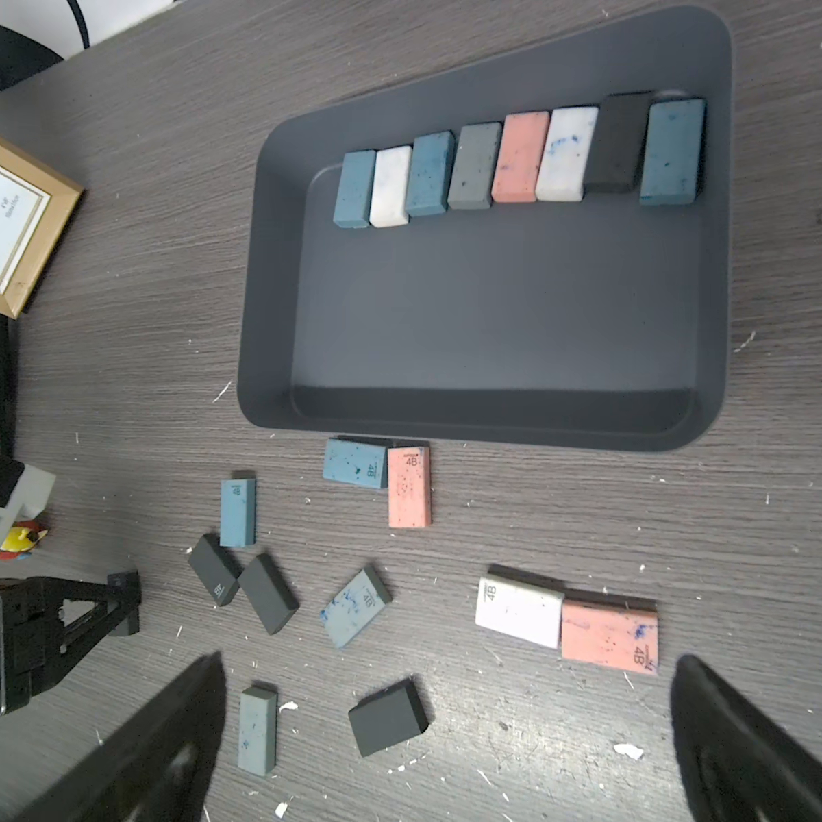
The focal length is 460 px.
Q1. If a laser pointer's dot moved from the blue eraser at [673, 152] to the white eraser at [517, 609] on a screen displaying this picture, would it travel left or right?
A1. left

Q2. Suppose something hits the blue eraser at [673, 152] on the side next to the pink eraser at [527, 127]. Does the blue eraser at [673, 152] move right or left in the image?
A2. right

